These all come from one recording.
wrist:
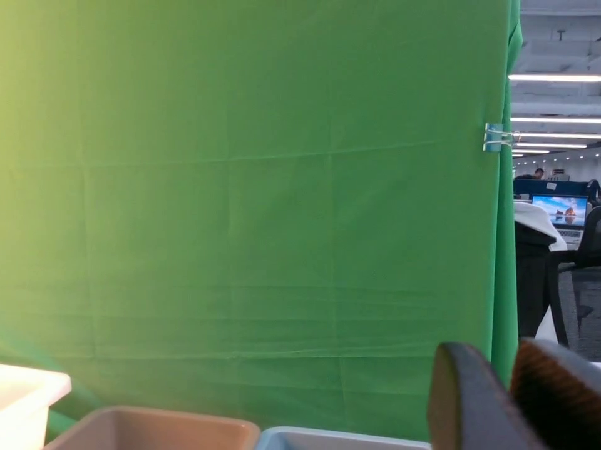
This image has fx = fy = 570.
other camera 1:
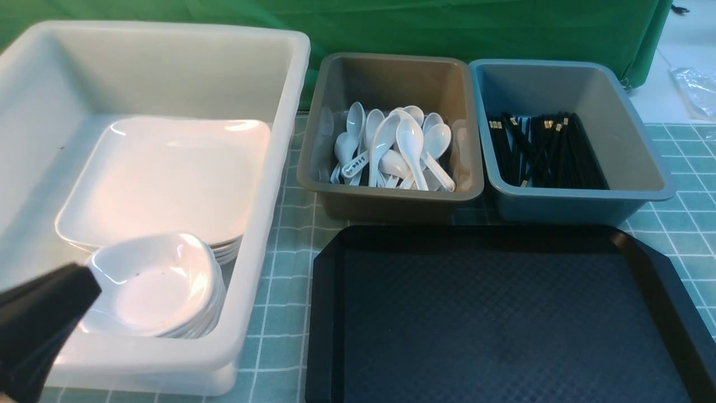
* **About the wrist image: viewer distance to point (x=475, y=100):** 629 mm.
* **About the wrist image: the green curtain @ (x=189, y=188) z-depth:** 693 mm.
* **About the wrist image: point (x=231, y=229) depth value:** 694 mm.
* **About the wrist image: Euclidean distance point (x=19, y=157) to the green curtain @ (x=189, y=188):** 227 mm.
